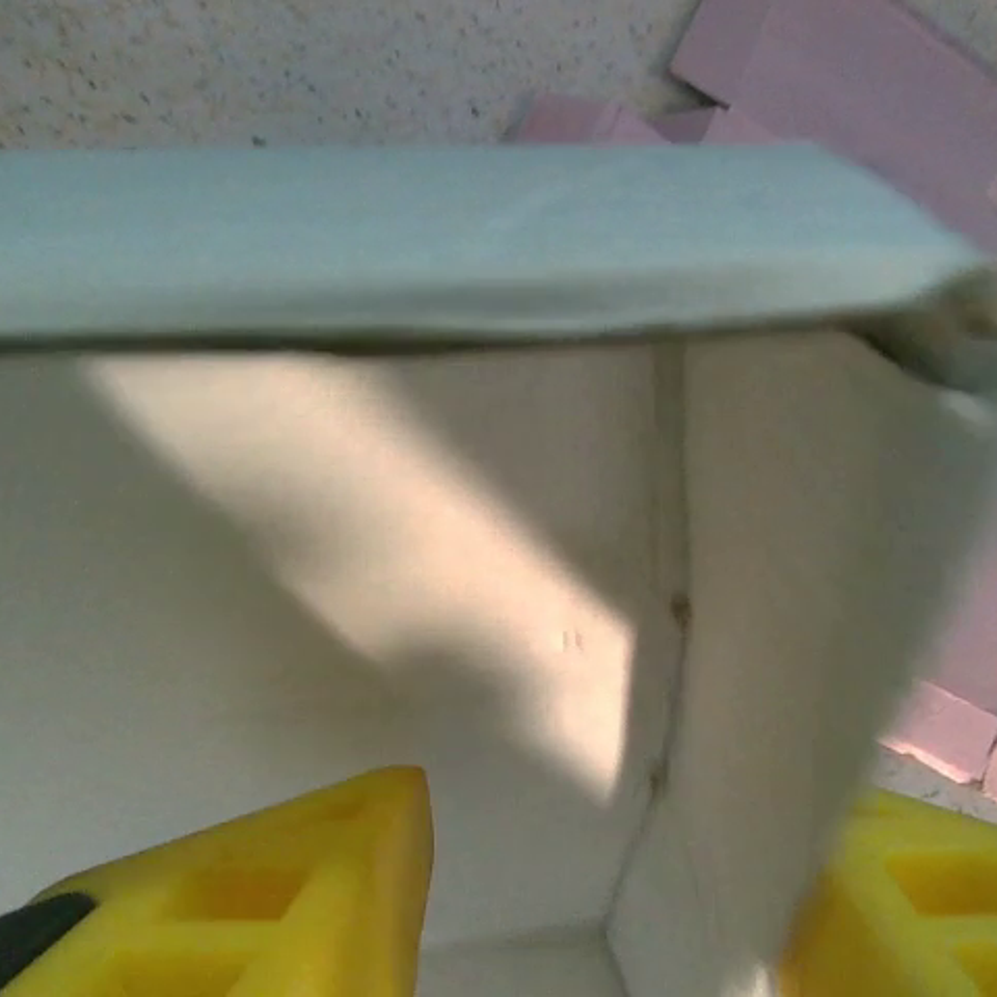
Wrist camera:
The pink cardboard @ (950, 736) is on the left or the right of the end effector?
Right
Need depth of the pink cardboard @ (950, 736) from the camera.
29.0 centimetres
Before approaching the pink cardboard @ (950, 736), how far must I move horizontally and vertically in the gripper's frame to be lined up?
Right 13.0 centimetres and down 13.0 centimetres
